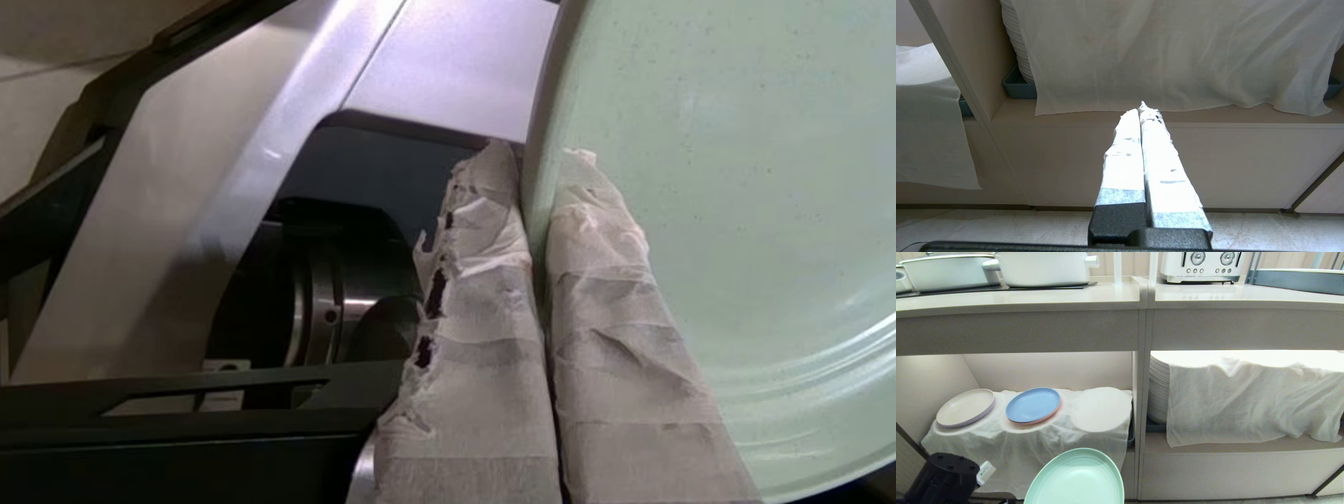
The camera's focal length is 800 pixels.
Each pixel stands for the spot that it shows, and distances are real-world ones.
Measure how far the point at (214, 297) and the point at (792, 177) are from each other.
32.5 centimetres.
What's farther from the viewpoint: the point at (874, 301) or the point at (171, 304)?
The point at (171, 304).
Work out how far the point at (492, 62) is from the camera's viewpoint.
45.7 centimetres.
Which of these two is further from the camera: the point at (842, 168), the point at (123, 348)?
The point at (123, 348).
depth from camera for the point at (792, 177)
17.5 centimetres.
